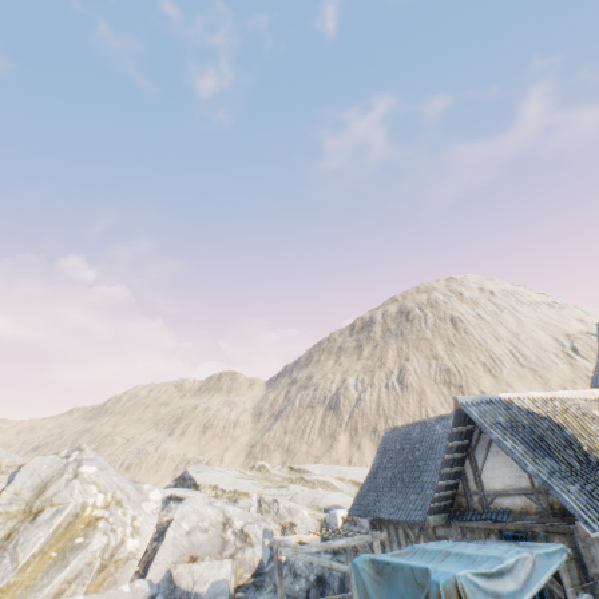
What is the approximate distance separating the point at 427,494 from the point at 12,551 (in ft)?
49.1

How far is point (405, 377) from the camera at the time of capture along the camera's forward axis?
8119cm

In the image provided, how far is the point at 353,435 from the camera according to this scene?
74261 mm

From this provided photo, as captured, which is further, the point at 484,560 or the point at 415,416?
the point at 415,416

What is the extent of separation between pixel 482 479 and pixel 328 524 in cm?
1279

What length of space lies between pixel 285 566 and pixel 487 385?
2460 inches

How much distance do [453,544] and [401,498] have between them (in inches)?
186

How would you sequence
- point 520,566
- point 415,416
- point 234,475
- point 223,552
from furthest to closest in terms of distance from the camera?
1. point 415,416
2. point 234,475
3. point 223,552
4. point 520,566

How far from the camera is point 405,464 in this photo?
16682 millimetres

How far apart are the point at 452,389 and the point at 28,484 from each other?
67630 millimetres

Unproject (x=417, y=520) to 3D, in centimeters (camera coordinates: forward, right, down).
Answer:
(1387, 362, 679)

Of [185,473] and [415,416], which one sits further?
[415,416]

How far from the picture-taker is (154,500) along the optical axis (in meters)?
20.6

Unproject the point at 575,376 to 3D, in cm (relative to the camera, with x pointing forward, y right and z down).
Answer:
(7117, 4408, 1218)

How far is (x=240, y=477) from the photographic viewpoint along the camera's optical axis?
3248cm

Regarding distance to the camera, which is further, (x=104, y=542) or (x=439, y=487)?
(x=104, y=542)

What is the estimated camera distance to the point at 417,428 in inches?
688

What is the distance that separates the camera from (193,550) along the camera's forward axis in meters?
19.6

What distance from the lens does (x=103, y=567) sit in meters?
17.3

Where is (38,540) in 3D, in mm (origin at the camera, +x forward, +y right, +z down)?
(16188, -9675, 8877)

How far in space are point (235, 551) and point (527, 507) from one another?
14.1 meters

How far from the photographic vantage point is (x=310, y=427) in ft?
268

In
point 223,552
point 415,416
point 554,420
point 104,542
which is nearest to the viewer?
point 554,420
